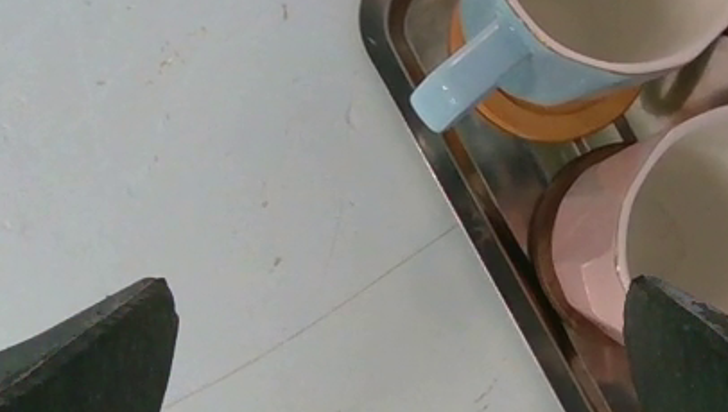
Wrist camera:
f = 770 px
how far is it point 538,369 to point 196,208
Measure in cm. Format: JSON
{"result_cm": 16.3}

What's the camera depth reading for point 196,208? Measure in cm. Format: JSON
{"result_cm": 33.3}

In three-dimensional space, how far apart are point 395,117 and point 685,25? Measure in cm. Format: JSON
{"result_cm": 13.7}

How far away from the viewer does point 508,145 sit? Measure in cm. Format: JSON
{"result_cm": 33.7}

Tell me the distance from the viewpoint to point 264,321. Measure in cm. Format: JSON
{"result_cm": 33.1}

